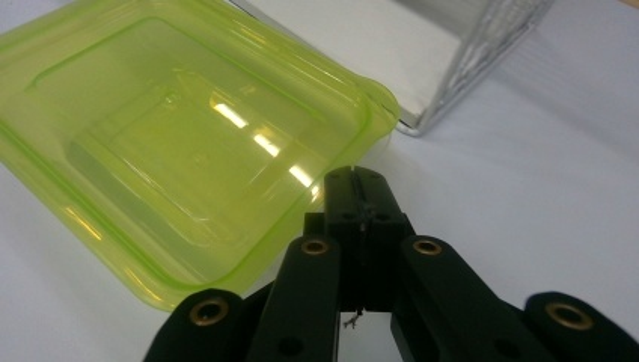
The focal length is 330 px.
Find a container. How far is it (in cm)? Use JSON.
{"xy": [172, 136], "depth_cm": 17.6}
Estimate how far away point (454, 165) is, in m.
0.18
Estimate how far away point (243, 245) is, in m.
0.14
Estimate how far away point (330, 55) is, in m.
0.20
